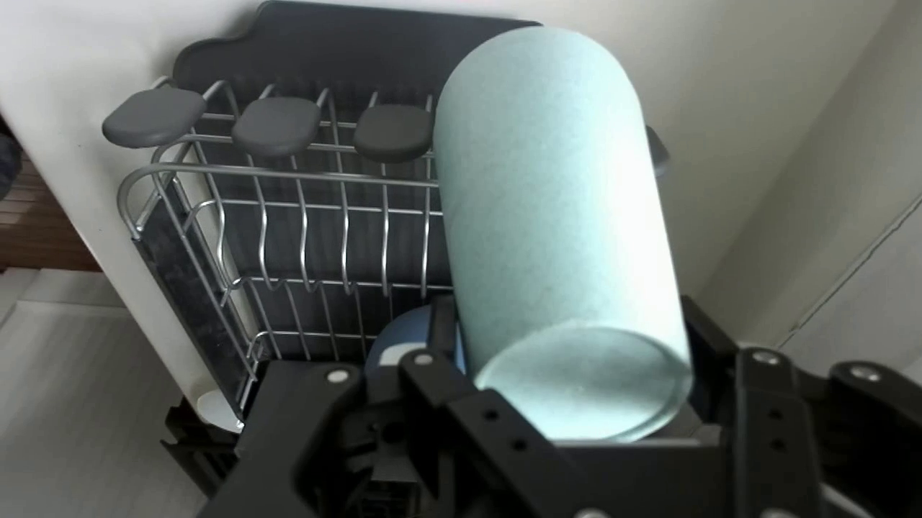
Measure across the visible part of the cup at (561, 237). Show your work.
Real size ≈ 6.3 cm
Edges: (449, 258), (663, 219)
Apparent size = √((663 − 449)² + (258 − 219)²) = 218 px
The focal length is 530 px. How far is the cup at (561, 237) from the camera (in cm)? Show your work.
Distance = focal length × real size / apparent size = 530 × 6.3 / 218 = 15.3 cm
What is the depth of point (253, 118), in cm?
27.1
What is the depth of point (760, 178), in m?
0.426
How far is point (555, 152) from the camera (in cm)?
14.7
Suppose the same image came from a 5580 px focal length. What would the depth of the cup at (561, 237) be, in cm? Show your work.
Distance = focal length × real size / apparent size = 5580 × 6.3 / 218 = 161.3 cm
